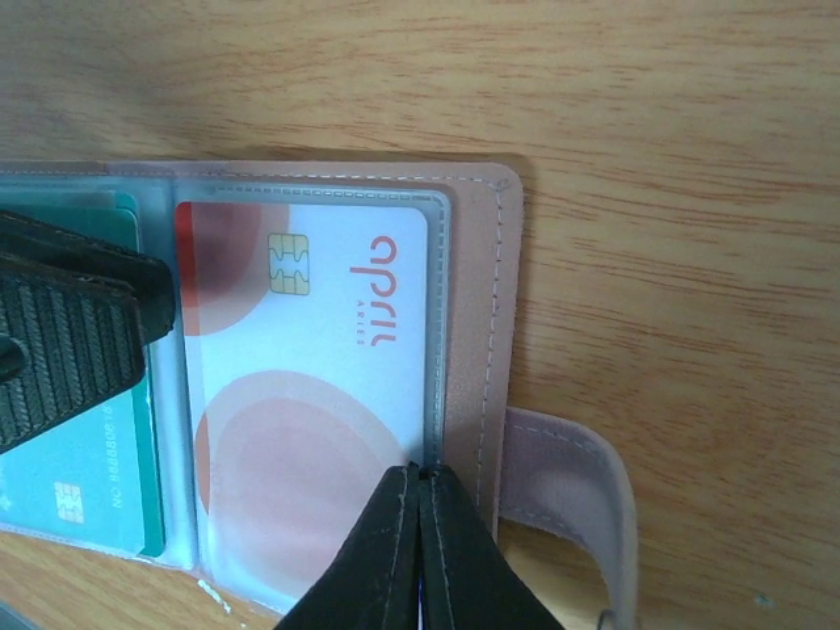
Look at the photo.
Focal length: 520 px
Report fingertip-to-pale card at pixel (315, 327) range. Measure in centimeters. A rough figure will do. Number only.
4
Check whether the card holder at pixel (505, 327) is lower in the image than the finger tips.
no
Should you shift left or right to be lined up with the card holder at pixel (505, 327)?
right
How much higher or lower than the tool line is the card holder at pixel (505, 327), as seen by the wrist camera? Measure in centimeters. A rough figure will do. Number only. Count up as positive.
3
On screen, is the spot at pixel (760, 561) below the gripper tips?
yes
